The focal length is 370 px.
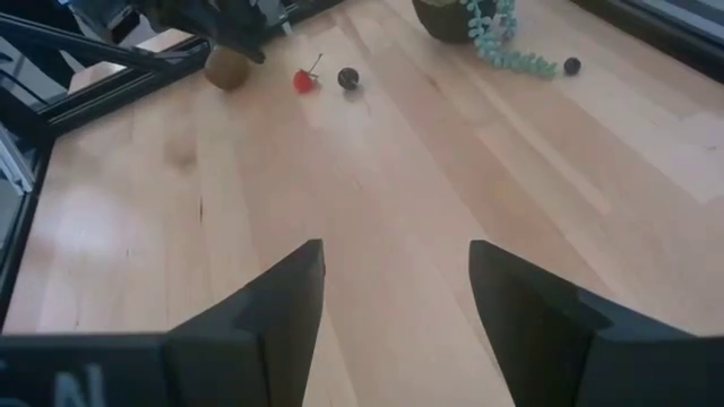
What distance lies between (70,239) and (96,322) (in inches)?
5.20

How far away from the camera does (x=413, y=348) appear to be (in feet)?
0.827

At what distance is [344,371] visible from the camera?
10.05 inches

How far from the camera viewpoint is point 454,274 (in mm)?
274

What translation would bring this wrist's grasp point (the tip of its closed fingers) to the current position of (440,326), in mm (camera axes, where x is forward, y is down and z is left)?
(146, 67, -45)

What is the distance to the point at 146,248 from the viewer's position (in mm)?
373

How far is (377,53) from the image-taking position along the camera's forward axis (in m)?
0.455

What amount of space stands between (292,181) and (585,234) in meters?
0.258

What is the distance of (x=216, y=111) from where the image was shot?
1.567ft

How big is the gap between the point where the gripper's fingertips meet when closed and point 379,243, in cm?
19.6

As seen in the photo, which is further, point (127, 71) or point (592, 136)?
point (127, 71)

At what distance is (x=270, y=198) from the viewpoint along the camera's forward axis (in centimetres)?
36.6

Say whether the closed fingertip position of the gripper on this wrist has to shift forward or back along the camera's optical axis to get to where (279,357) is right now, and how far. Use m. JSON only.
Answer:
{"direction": "back", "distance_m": 0.037}

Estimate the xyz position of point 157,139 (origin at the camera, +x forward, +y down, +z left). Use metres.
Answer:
(0.476, -0.082, 0.264)

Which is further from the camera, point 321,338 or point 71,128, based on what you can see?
point 71,128

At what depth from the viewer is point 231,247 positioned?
1.130 feet

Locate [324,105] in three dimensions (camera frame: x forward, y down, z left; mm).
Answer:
(425, -112, 42)

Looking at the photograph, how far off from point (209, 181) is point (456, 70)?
0.970 ft

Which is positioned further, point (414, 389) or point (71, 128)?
point (71, 128)

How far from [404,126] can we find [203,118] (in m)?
0.271

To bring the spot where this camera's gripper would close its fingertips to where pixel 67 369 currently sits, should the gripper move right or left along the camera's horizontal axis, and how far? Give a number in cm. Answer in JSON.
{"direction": "left", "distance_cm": 3.8}

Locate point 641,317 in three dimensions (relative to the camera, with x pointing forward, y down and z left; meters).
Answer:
(0.065, 0.020, -0.050)

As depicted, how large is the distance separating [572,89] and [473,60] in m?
0.108

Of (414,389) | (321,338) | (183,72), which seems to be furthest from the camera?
(183,72)

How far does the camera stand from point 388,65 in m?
0.436

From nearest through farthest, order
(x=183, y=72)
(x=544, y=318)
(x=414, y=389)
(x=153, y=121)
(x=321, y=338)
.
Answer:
(x=544, y=318) → (x=414, y=389) → (x=321, y=338) → (x=153, y=121) → (x=183, y=72)

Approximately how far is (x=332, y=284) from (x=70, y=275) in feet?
0.953
